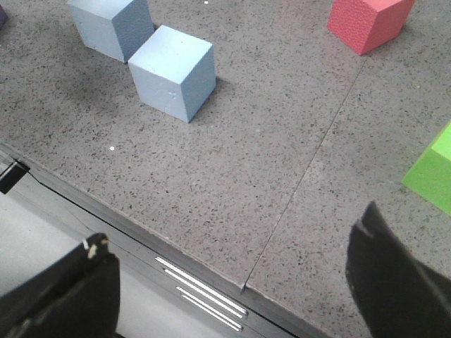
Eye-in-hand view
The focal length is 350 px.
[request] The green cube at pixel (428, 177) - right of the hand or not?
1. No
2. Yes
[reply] 2
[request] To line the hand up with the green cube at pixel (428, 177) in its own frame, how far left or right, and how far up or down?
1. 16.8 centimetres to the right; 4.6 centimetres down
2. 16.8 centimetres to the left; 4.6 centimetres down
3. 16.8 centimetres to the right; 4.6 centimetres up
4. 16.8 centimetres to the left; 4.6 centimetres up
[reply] 1
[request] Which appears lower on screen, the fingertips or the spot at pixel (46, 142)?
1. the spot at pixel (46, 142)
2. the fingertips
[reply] 2
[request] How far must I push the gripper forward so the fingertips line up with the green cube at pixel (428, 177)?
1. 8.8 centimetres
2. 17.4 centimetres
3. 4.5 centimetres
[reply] 2
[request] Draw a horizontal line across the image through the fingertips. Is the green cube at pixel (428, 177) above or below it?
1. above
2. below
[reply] 1
